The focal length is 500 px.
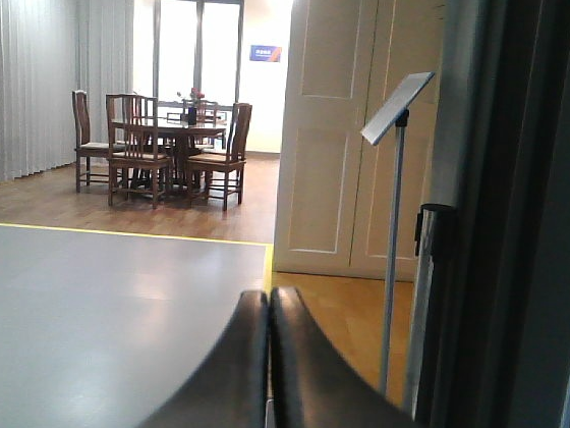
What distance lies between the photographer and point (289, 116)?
10.105 ft

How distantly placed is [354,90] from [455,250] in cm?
217.7

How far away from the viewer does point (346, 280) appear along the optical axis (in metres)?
3.23

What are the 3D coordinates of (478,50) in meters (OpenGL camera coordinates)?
(0.412, 0.349, -1.084)

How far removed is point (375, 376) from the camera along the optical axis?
2111mm

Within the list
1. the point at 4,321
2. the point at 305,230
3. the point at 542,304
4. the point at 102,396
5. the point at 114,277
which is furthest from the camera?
the point at 305,230

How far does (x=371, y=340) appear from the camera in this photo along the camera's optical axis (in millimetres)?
2432

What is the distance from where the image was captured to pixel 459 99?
112.4 cm

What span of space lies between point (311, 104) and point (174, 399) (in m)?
3.07

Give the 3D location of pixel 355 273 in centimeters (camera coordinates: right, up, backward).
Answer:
(45.1, -37.9, -326.4)

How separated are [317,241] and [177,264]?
0.90 meters

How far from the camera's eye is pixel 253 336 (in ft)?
0.31

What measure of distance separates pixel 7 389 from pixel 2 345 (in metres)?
0.35

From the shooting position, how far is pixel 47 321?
2.32 m

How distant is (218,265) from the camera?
10.605 ft

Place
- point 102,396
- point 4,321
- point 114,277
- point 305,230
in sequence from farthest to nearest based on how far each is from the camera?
1. point 305,230
2. point 114,277
3. point 4,321
4. point 102,396

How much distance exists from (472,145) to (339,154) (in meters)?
2.03

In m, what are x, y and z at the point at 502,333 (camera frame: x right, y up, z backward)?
(0.173, -0.095, -0.415)

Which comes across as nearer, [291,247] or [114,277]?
[114,277]

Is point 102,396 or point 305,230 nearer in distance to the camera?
point 102,396

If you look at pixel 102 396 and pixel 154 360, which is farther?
pixel 154 360

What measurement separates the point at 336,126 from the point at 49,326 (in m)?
1.90

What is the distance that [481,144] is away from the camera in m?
1.11
